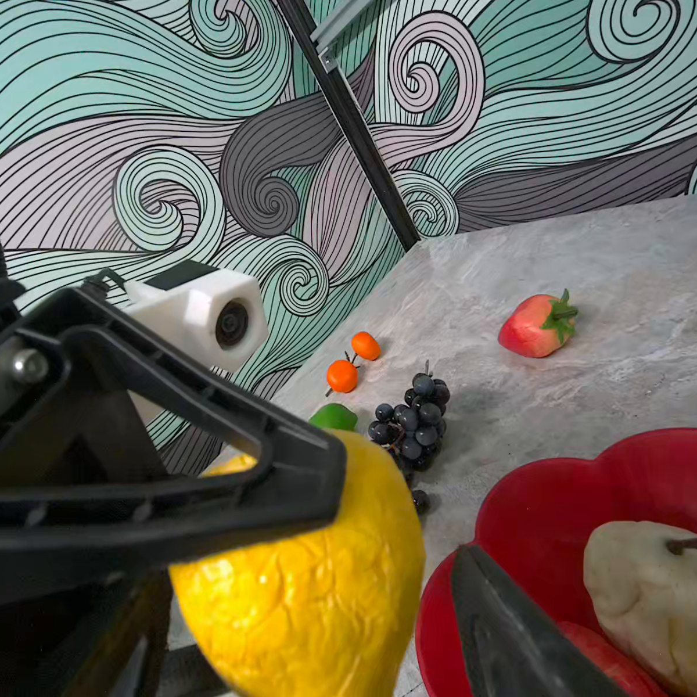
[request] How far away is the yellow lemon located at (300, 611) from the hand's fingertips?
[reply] roughly 3.2 centimetres
